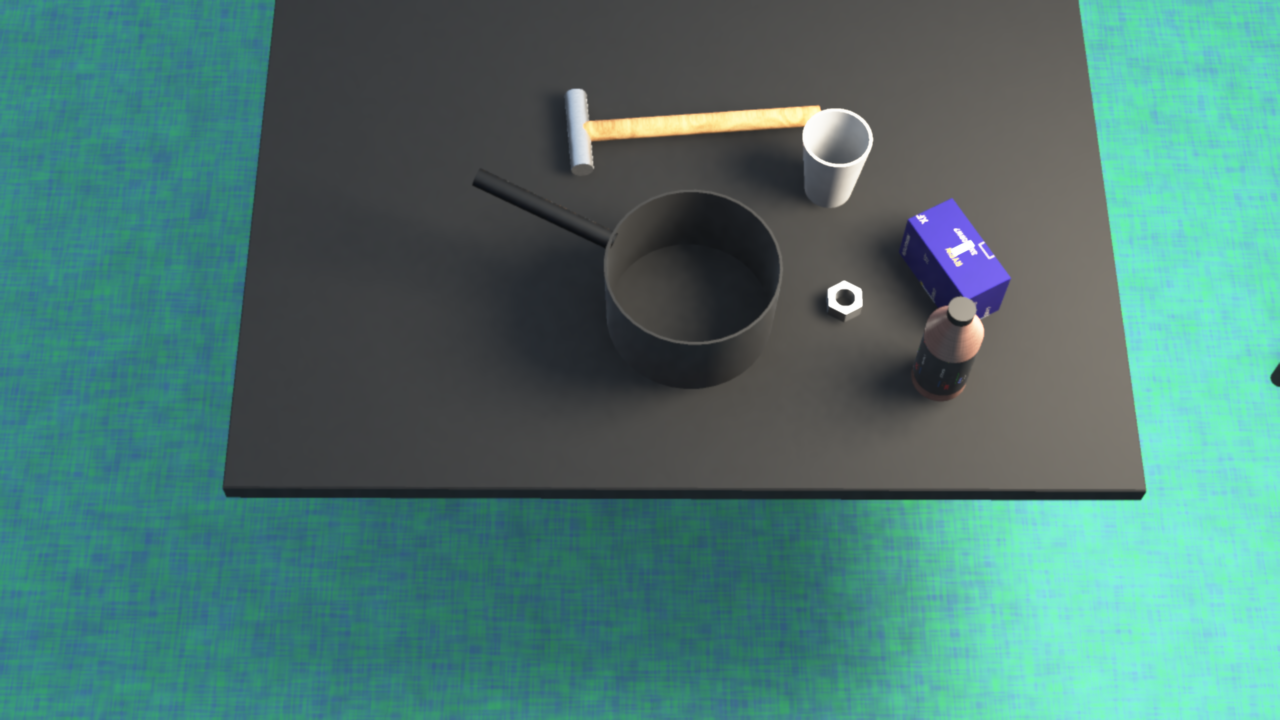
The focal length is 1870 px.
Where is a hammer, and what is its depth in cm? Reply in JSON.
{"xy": [665, 126], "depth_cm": 228.4}
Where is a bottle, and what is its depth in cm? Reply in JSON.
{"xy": [947, 350], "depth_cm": 204.2}
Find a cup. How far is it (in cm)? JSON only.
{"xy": [837, 148], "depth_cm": 224.9}
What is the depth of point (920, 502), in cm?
274.3
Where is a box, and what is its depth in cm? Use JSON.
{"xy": [953, 259], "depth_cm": 214.2}
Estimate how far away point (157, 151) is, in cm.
300.3
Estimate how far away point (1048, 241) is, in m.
2.245
